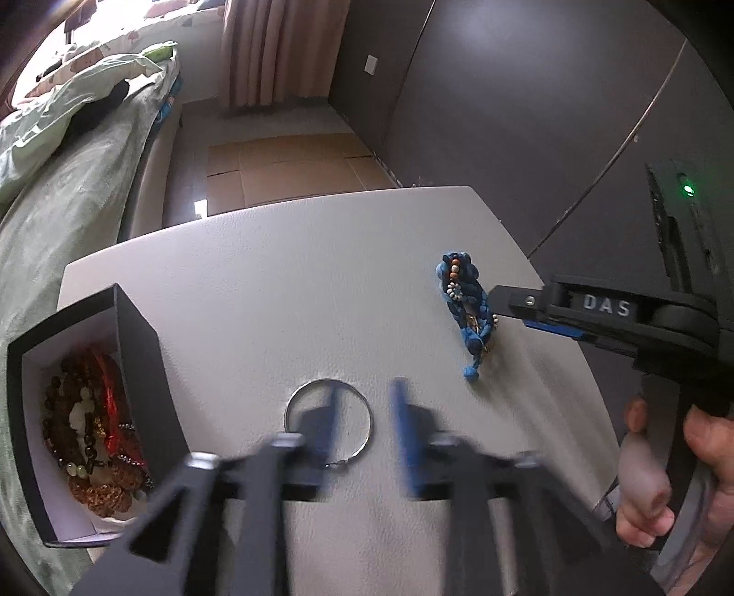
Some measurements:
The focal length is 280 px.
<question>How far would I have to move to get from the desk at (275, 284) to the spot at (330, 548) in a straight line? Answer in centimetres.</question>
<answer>17.3</answer>
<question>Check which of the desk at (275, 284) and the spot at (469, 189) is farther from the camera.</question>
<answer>spot at (469, 189)</answer>
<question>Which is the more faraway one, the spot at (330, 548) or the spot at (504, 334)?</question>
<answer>spot at (504, 334)</answer>
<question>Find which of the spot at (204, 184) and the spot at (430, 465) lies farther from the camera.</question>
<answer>spot at (204, 184)</answer>
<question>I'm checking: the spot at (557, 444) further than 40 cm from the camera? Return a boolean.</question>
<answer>false</answer>
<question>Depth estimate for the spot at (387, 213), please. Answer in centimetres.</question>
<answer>24.7</answer>
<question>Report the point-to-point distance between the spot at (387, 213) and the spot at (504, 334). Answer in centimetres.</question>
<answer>14.9</answer>
